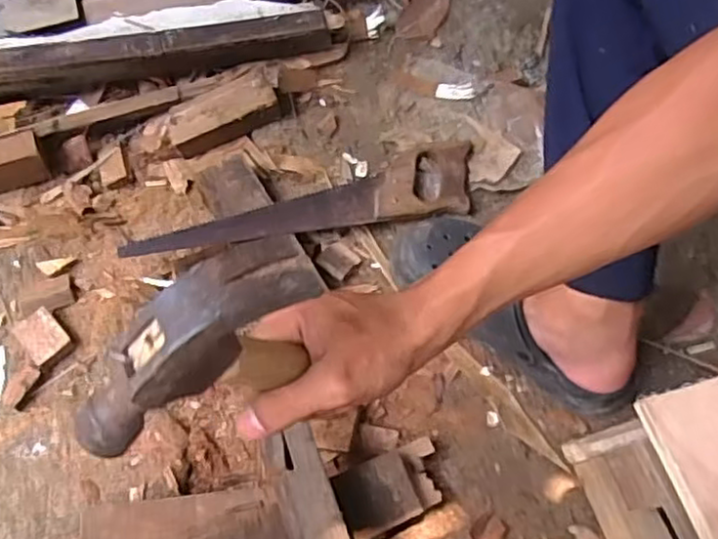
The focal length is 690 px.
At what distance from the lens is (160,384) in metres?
0.302

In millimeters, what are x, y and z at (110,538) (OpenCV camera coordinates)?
(-227, 244, 637)

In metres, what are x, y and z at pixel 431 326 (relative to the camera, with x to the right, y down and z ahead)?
(0.039, 0.031, 0.391)

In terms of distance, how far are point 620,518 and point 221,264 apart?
0.528 m

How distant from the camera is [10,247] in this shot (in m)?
0.787

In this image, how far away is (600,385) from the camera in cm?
68.6

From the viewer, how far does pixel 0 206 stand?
32.14 inches

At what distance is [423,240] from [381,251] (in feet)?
0.280

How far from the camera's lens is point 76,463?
2.289 feet

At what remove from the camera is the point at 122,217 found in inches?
32.62

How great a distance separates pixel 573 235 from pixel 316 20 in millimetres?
585

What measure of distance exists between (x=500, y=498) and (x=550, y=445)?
0.247 feet

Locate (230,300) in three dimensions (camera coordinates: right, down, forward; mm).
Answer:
(-55, 13, 293)

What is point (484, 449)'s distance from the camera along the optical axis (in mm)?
738

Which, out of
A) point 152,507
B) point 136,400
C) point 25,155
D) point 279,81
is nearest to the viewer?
point 136,400

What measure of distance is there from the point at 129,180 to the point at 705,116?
66.9 cm

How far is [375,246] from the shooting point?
0.823 metres

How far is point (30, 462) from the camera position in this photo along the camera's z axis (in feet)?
2.269

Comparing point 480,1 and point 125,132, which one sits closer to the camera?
point 125,132

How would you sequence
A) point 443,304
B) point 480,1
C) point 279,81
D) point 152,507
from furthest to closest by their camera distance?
point 480,1 → point 279,81 → point 152,507 → point 443,304

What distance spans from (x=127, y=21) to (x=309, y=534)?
2.074 feet

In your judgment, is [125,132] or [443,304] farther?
[125,132]

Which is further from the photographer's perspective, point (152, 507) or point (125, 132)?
point (125, 132)
